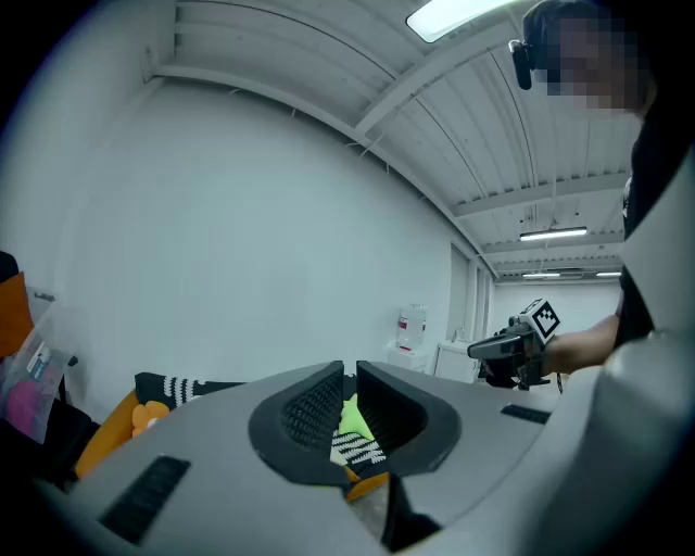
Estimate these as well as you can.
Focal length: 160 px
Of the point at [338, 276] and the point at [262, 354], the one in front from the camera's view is the point at [262, 354].
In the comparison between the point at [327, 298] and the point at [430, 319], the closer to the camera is the point at [327, 298].
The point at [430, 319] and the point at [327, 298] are 1.5 m apart.
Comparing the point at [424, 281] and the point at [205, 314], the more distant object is the point at [424, 281].
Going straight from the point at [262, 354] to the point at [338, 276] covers 0.8 m.
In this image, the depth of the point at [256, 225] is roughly 1.0 m.
